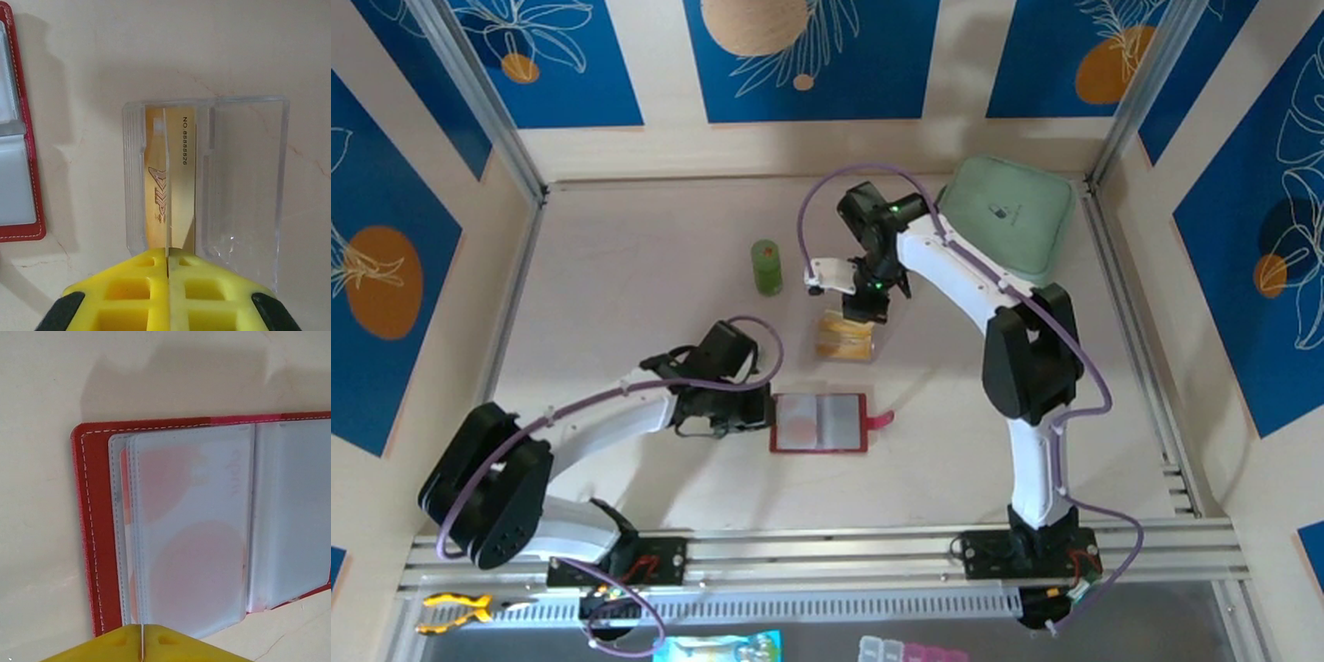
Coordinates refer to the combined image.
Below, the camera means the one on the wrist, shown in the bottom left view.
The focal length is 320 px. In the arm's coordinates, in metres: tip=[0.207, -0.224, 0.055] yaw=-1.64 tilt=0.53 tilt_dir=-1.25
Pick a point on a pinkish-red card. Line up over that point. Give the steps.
Pinkish-red card: pixel (193, 571)
Going straight down, the gripper lands at: (102, 595)
Gap right in the picture: about 0.039 m
Gap up in the picture: about 0.003 m
Picture right, in the arm's axes = (cos(yaw), sin(yaw)) = (cos(-1.64), sin(-1.64)) = (-0.069, -0.998)
Picture up, in the arm's axes = (-sin(yaw), cos(yaw)) = (0.998, -0.069)
Move = gap right * picture right + gap up * picture up = 0.039 * (-0.069, -0.998) + 0.003 * (0.998, -0.069) = (0.000, -0.039) m
Target = tip + move = (0.207, -0.224) + (0.000, -0.039) = (0.207, -0.263) m
Distance to move = sqrt(0.000^2 + (-0.039)^2) = 0.039 m
Lined up before the move (within 0.02 m)? 0.039 >= 0.02, so no
